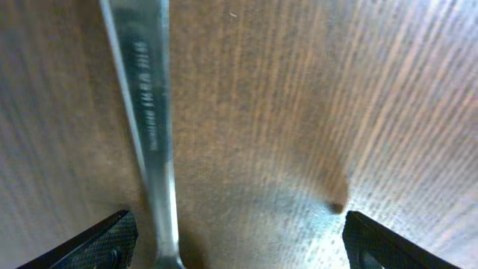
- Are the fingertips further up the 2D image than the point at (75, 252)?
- Yes.
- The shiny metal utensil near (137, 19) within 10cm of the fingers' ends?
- Yes.
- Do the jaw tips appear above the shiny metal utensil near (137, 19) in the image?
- No.
